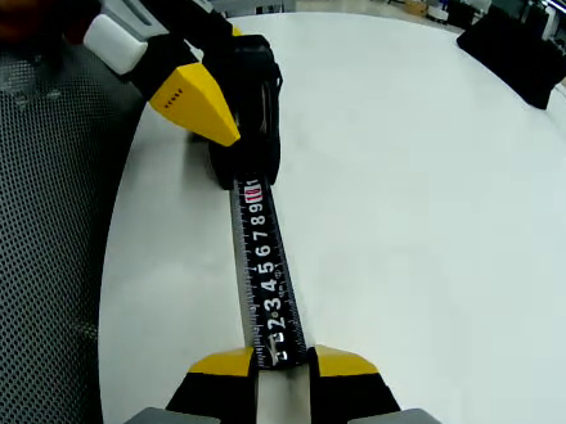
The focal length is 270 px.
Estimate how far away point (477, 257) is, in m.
0.149
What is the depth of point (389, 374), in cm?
11.6
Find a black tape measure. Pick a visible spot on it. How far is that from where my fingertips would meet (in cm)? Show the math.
Where the fingertips would meet: at (283, 345), depth ≈ 12.5 cm
Black tape measure: at (281, 348), depth ≈ 11.3 cm
Forward = object depth - fingertip depth = 11.3 - 12.5 = -1.2 cm
Right of the fingertips ≈ -0.1 cm
Down from the fingertips ≈ -0.4 cm
Distance = √(forward² + right² + down²) = √((-1.2)² + (-0.1)² + (-0.4)²) = 1.3 cm
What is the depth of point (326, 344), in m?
0.127
